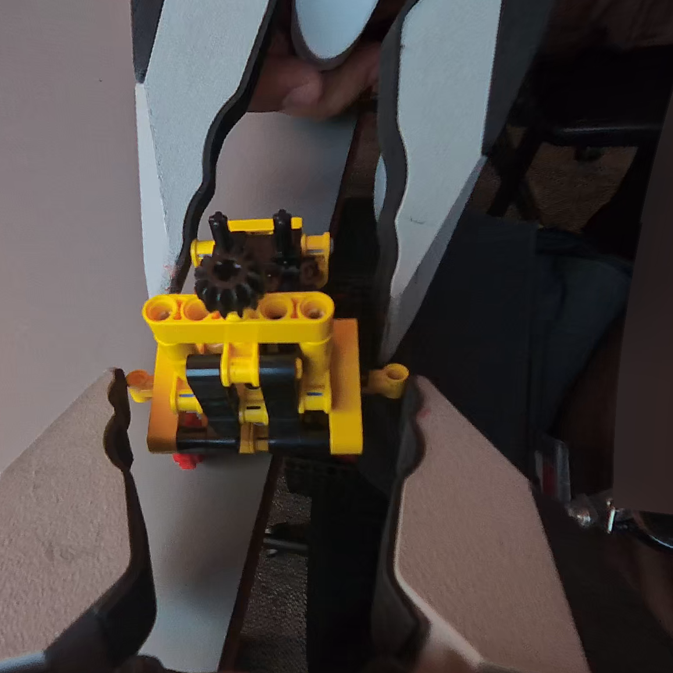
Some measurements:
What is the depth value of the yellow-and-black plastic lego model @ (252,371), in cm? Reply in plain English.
The yellow-and-black plastic lego model @ (252,371) has a depth from the camera of 10.0 cm.
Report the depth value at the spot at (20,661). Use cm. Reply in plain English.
The camera sees the spot at (20,661) at a depth of 4.9 cm.
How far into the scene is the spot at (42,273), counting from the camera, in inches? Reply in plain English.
Seen from the camera, the spot at (42,273) lies at a depth of 7.1 in.
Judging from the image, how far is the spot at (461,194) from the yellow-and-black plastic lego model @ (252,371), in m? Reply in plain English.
The actual distance between the spot at (461,194) and the yellow-and-black plastic lego model @ (252,371) is close to 0.082 m.
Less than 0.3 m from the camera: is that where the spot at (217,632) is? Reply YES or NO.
YES
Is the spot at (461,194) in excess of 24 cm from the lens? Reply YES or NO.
NO
